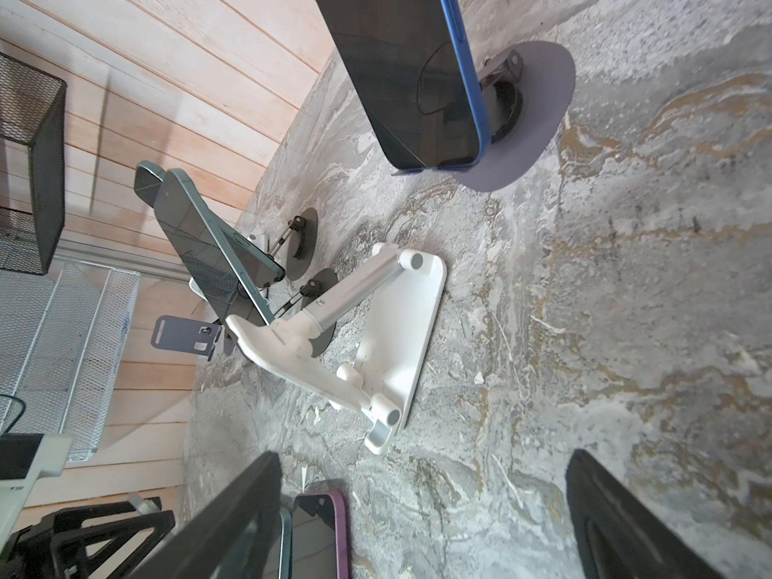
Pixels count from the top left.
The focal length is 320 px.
- Would it be wrong to say the part of the grey round-based stand at column 546, row 81 is in the right half of the picture?
- no
- Is a right pan the correct fix for the grey round-based stand at column 546, row 81 being off-centre?
- yes
